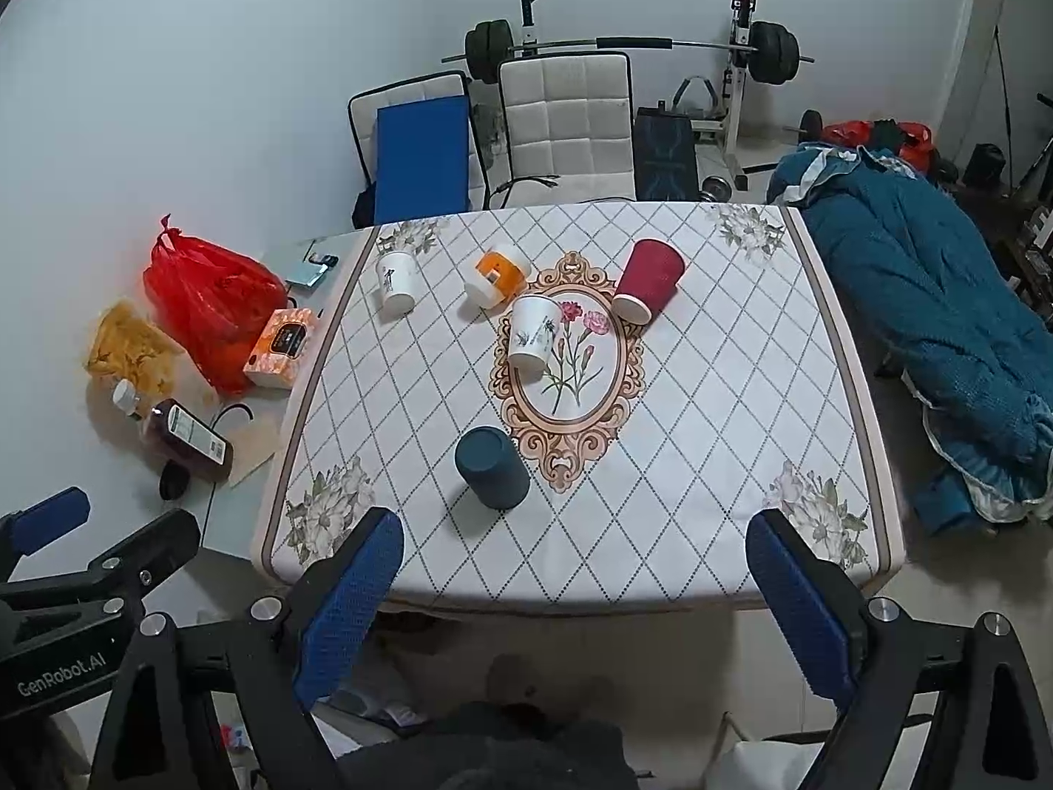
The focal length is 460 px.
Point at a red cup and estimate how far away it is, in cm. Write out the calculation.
Position in the image: (651, 272)
Edge pixels: (623, 272), (673, 294)
Span in the image = sqrt((673 - 623)**2 + (294 - 272)**2) = 55 px
Actual span ~ 8.0 cm
Distance from the camera = focal length * actual span / span in the image = 460 * 8.0 / 55 = 66.9 cm
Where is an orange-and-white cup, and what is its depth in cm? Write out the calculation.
Position in the image: (503, 269)
Edge pixels: (470, 296), (525, 254)
Span in the image = sqrt((525 - 470)**2 + (296 - 254)**2) = 69 px
Actual span ~ 10.8 cm
Distance from the camera = focal length * actual span / span in the image = 460 * 10.8 / 69 = 72.0 cm
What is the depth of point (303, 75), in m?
0.878
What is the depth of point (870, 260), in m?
1.233
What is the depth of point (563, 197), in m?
1.343
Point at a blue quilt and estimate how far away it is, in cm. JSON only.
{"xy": [906, 279], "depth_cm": 112.8}
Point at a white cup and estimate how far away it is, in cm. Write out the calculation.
Position in the image: (537, 316)
Edge pixels: (518, 370), (542, 296)
Span in the image = sqrt((542 - 518)**2 + (370 - 296)**2) = 78 px
Actual span ~ 10.7 cm
Distance from the camera = focal length * actual span / span in the image = 460 * 10.7 / 78 = 63.1 cm
